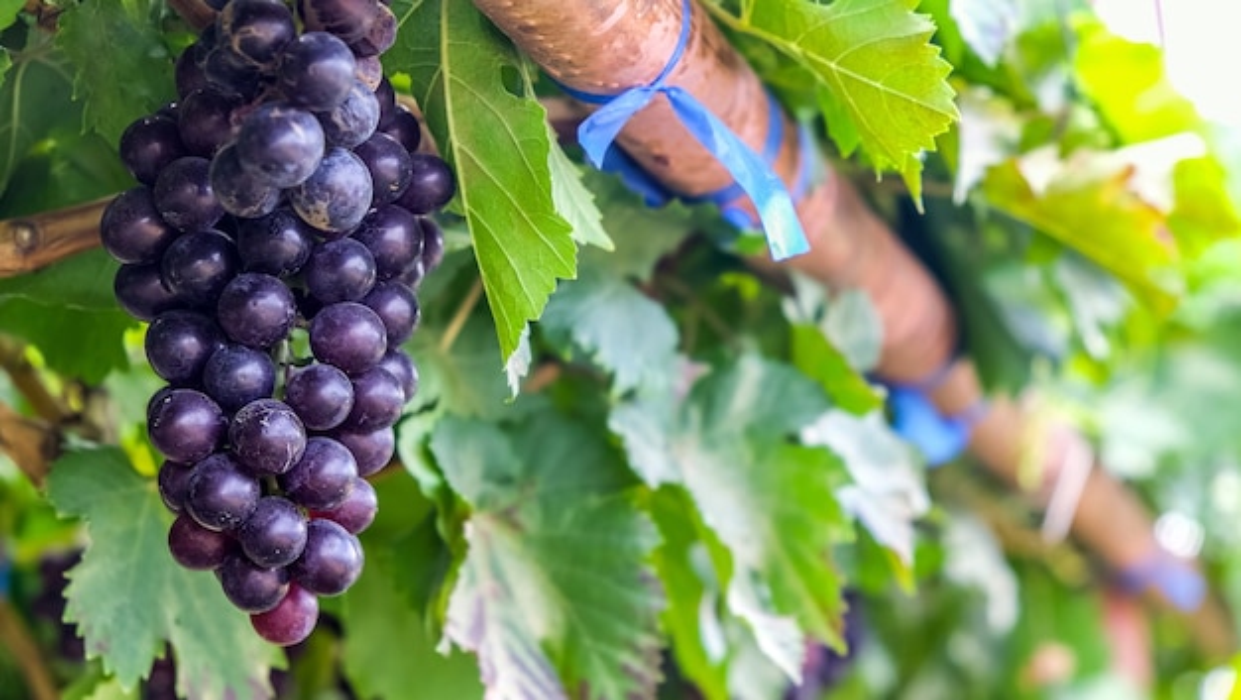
Operator: Give the depth of the blue plastic tie on vine at (930, 419) relative to the camera. Report lengths in mm. Number only.
Robot: 862
